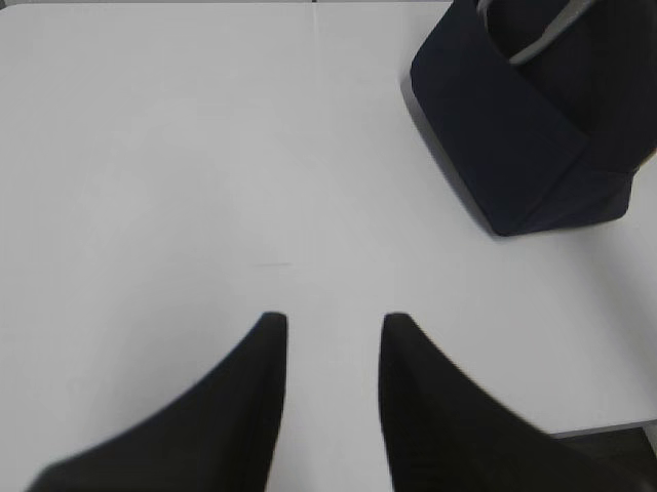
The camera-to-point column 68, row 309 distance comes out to 39.3 cm.
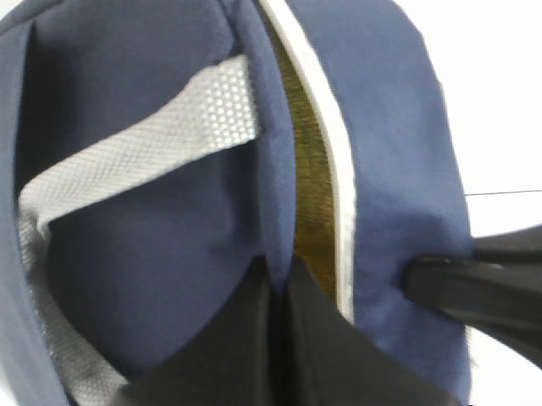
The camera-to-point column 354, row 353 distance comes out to 7.1 cm.
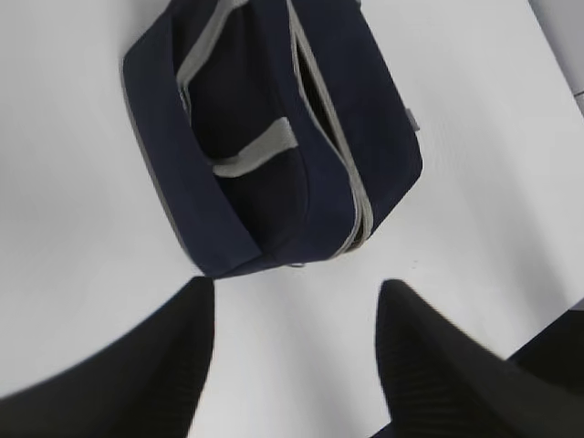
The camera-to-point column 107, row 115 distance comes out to 46.0 cm.
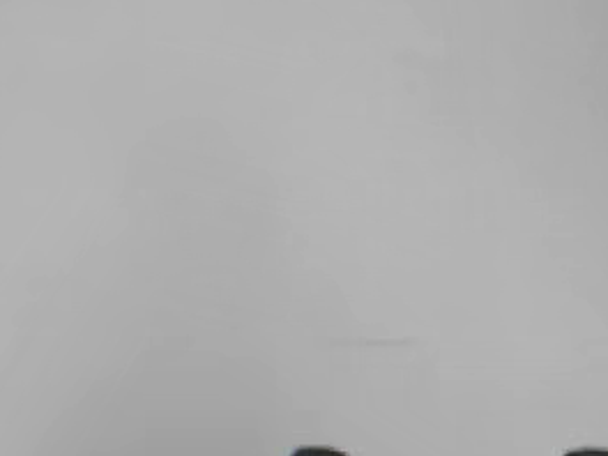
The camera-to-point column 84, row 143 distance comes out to 50.3 cm.
